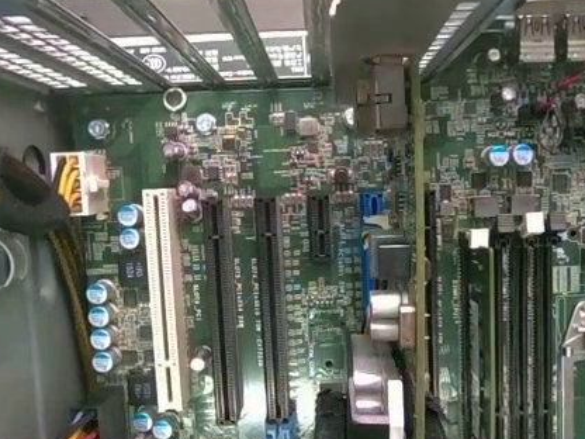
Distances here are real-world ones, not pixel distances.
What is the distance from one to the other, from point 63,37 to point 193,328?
121 mm

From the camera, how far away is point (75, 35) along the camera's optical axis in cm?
14.8

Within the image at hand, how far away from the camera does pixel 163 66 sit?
0.620ft

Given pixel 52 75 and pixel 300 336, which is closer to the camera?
pixel 52 75

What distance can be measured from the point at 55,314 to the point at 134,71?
9.7 centimetres

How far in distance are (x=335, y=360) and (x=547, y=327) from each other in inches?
3.46

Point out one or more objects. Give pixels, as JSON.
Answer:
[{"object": "gpu", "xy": [416, 249]}]

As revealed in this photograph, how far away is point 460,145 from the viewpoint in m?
0.218

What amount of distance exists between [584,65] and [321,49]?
0.366 feet

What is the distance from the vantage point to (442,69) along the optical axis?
20.3 cm

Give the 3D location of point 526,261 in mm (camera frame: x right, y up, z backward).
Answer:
(94, -17, -213)

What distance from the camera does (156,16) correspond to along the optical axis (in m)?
0.136

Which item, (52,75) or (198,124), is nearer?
(52,75)

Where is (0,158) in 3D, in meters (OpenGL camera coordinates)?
(-0.086, 0.018, -0.173)

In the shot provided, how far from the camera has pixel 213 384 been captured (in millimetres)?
226

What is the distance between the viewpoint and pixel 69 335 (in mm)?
226

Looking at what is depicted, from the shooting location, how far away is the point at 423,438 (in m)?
0.108

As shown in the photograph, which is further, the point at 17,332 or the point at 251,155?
the point at 251,155
